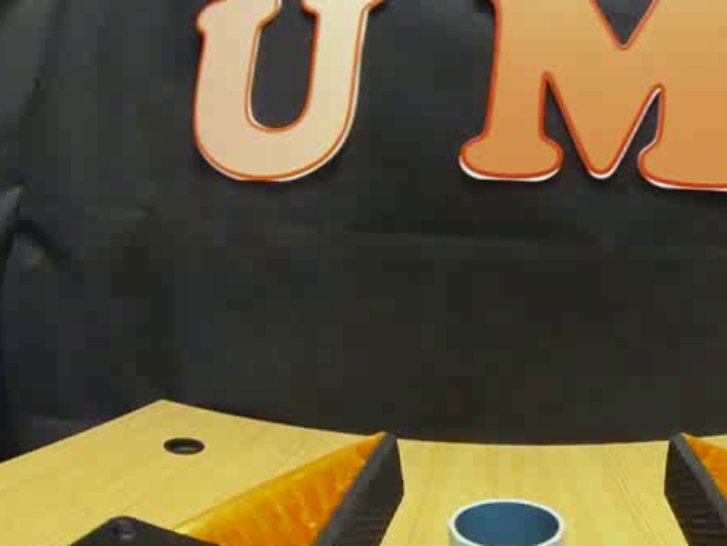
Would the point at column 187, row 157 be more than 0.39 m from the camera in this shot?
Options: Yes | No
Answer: Yes
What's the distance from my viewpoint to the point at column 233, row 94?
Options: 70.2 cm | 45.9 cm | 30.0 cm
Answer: 70.2 cm
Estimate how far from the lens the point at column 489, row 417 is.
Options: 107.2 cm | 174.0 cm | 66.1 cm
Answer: 66.1 cm
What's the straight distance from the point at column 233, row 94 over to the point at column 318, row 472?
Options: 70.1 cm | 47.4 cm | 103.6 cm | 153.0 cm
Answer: 70.1 cm
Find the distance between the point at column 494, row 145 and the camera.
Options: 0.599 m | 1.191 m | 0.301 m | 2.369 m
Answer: 0.599 m
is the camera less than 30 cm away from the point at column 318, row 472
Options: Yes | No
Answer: Yes
